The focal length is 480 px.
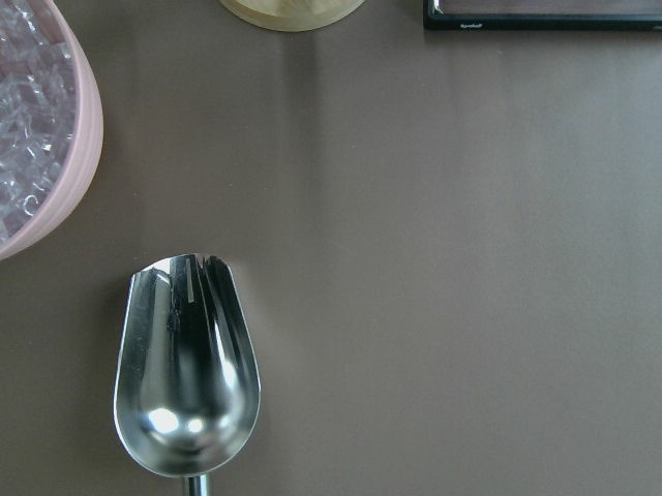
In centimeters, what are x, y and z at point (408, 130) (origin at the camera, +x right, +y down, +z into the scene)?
(5.6, -8.6, 35.6)

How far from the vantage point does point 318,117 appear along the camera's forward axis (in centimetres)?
35.6

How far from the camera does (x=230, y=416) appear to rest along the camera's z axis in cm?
32.4

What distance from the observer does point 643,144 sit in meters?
0.357

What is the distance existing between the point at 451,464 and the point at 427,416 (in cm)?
3.9

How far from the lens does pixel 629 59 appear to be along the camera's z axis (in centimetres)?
35.9

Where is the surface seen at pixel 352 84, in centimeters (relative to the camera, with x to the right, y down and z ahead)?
(1.5, -12.1, 35.7)

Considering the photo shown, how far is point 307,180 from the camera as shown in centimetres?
35.5

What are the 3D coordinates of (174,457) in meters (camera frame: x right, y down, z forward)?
(-0.103, 0.138, 0.312)

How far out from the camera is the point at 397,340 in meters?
0.352

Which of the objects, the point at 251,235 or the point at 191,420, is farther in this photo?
the point at 251,235

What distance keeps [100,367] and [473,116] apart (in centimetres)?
33.2

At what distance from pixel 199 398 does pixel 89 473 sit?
0.360 ft

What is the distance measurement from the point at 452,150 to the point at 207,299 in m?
0.209

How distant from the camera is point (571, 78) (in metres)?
0.358

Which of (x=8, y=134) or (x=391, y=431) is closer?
(x=8, y=134)

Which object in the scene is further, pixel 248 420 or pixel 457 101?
pixel 457 101

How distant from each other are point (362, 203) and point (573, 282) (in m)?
0.167

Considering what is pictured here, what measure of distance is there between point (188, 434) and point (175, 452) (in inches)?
0.53

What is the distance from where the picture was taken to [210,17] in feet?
1.172

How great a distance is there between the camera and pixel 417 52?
358 millimetres
